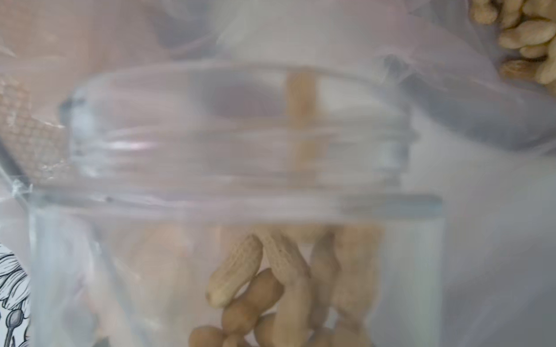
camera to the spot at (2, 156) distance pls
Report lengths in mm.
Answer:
Approximately 99 millimetres.
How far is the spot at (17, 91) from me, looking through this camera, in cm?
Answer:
9.3 centimetres.
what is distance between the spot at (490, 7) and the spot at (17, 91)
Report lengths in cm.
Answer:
It's about 27.2 centimetres.
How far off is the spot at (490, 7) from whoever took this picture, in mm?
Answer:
223 millimetres.
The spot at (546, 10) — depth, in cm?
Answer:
Depth: 20.9 centimetres.
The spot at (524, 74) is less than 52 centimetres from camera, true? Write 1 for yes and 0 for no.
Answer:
1
